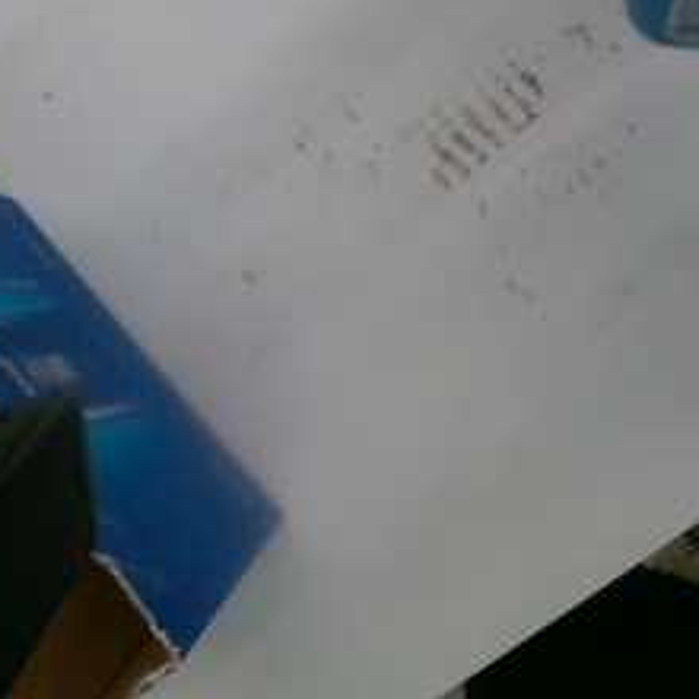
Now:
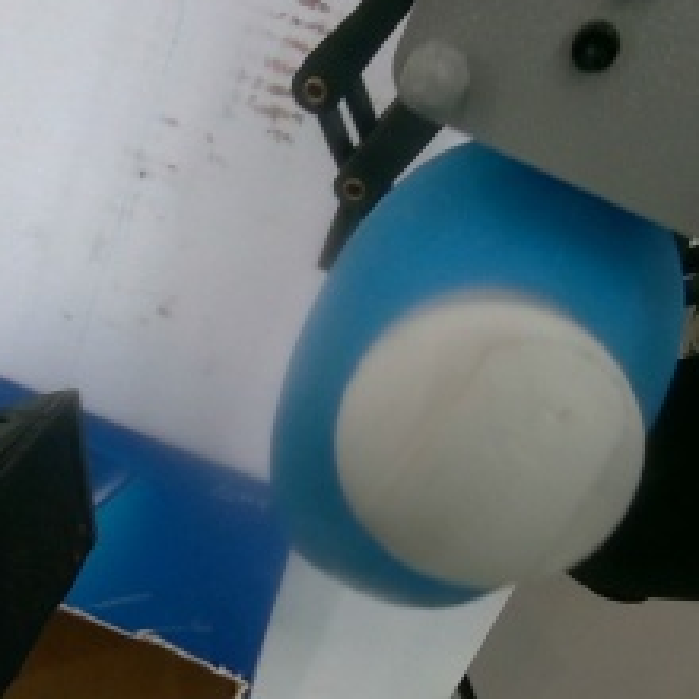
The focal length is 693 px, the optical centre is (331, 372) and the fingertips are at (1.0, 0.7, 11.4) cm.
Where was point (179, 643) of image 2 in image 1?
[135, 586]
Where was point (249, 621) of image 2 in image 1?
[203, 601]
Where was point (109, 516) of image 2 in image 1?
[114, 433]
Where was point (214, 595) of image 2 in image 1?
[179, 562]
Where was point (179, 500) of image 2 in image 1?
[176, 454]
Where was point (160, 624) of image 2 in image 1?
[125, 560]
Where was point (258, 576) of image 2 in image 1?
[223, 565]
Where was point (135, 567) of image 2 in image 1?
[119, 492]
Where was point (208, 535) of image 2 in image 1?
[192, 501]
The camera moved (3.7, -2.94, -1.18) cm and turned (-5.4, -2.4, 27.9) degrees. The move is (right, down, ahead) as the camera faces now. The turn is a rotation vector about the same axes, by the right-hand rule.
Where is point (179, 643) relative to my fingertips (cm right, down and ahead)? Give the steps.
Match in image 1: (135, 586)
Lens distortion: small
With the camera's turn undone = (135, 586) rotated by (5.4, 2.4, -27.9) degrees = (273, 574)
Parallax in x = 273 - 179 = 94 px
Pixels from centre = 273 - 331 = -58 px
Depth = (focal length * move right - pixels from centre * move ahead) / parallax = (693 * 3.7 - (-58) * (-1.18)) / 94 = (2564.1 - 68.44) / 94 = 2495.66 / 94 = 26.5 cm
Right of the camera = (x - centre x) * depth / focal length = (179 - 331) * 26.5 / 693 = -5.8 cm
Down from the camera = (y - centre y) * depth / focal length = (643 - 372) * 26.5 / 693 = 10.4 cm
Offset = (right, down, depth) - fingertips = (-5.8, 10.4, 26.5) - (1.0, 0.7, 11.4) = (-6.8, 9.7, 15.1) cm
If I closed now, would that point be between the fingertips? no
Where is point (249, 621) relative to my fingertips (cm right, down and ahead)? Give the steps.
Match in image 1: (203, 601)
Lens distortion: small
With the camera's turn undone = (203, 601) rotated by (5.4, 2.4, -27.9) degrees = (337, 557)
Parallax in x = 337 - 249 = 88 px
Pixels from centre = 337 - 331 = 6 px
Depth = (focal length * move right - pixels from centre * move ahead) / parallax = (693 * 3.7 - 6 * (-1.18)) / 88 = (2564.1 - (-7.08)) / 88 = 2571.18 / 88 = 29.2 cm
Right of the camera = (x - centre x) * depth / focal length = (249 - 331) * 29.2 / 693 = -3.5 cm
Down from the camera = (y - centre y) * depth / focal length = (621 - 372) * 29.2 / 693 = 10.5 cm
Offset = (right, down, depth) - fingertips = (-3.5, 10.5, 29.2) - (1.0, 0.7, 11.4) = (-4.5, 9.8, 17.8) cm
If I closed now, would that point be between the fingertips? no
